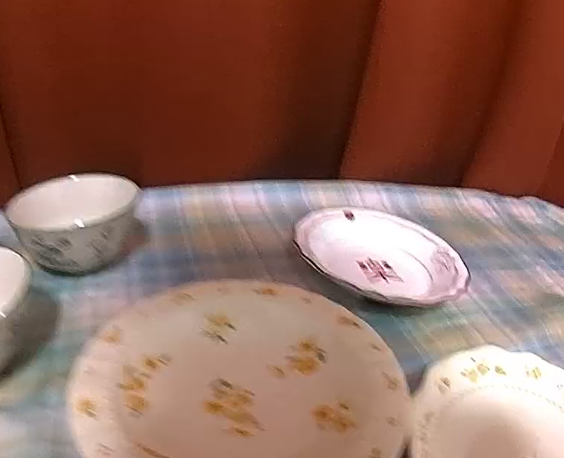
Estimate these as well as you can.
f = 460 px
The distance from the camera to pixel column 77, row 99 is 481 mm.
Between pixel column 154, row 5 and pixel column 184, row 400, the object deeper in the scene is pixel column 154, row 5.
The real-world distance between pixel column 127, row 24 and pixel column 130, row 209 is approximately 235 mm.
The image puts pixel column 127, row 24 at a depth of 455 mm.
